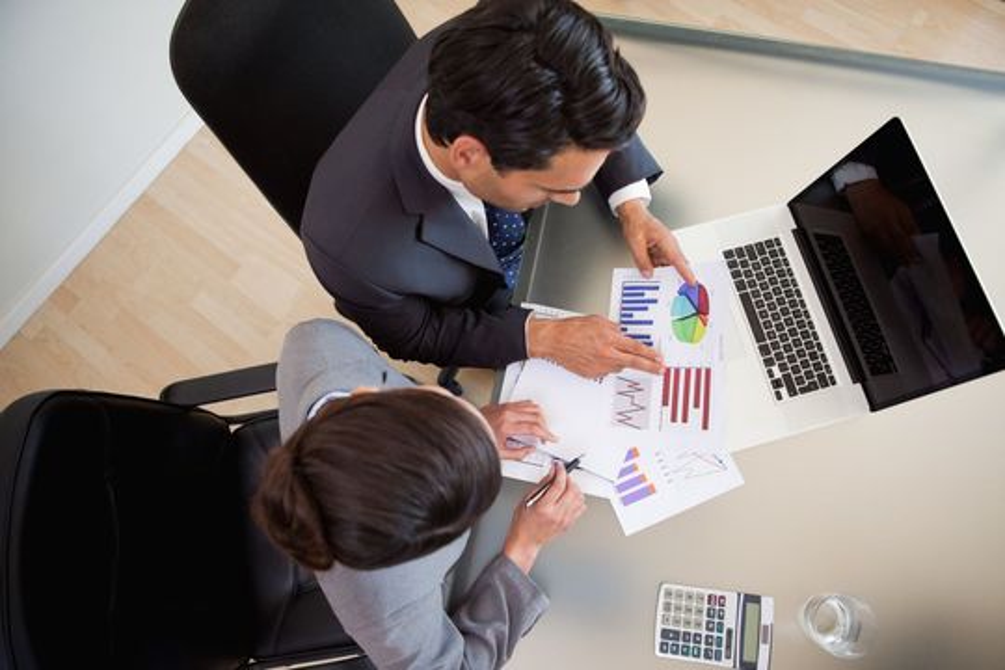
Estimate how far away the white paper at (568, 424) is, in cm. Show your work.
Opposite edges: (525, 362), (613, 480)
Actual size ≈ 22.1 cm
Size in pixels = √((613 − 525)² + (480 − 362)²) = 147 px
Focal length ≈ 710 px
Distance from the camera = focal length × actual size ÷ size in pixels = 710 × 22.1 ÷ 147 = 106.7 cm
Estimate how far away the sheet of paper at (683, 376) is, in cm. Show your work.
Opposite edges: (668, 268), (665, 444)
Actual size ≈ 26.7 cm
Size in pixels = √((668 − 665)² + (444 − 268)²) = 176 px
Distance from the camera = focal length × actual size ÷ size in pixels = 710 × 26.7 ÷ 176 = 107.7 cm
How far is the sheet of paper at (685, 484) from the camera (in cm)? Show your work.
Opposite edges: (611, 503), (728, 451)
Actual size ≈ 18.2 cm
Size in pixels = √((728 − 611)² + (503 − 451)²) = 128 px
Distance from the camera = focal length × actual size ÷ size in pixels = 710 × 18.2 ÷ 128 = 101.0 cm
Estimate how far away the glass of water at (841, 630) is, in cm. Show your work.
Opposite edges: (800, 625), (874, 625)
Actual size ≈ 9.8 cm
Size in pixels = 874 − 800 = 74 px
Distance from the camera = focal length × actual size ÷ size in pixels = 710 × 9.8 ÷ 74 = 94.0 cm
